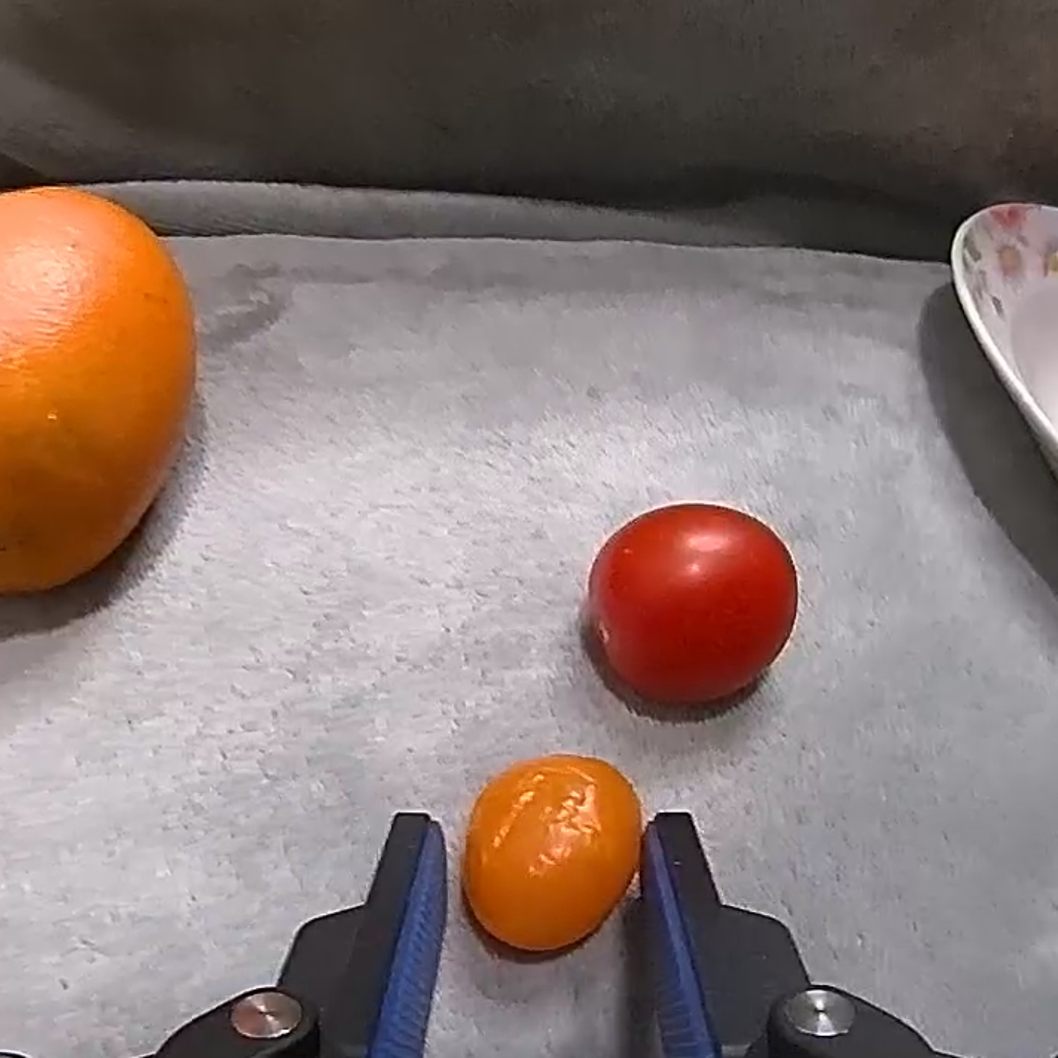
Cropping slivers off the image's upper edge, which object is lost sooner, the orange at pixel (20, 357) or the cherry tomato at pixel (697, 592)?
the orange
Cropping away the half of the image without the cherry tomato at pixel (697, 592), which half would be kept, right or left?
right
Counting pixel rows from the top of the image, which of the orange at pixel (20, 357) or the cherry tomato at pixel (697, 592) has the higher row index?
the cherry tomato
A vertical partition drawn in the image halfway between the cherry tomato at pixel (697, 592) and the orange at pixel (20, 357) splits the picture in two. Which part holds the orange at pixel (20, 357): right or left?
left
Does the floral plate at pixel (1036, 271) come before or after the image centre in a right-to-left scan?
before
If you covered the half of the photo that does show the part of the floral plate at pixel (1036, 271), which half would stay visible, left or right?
left
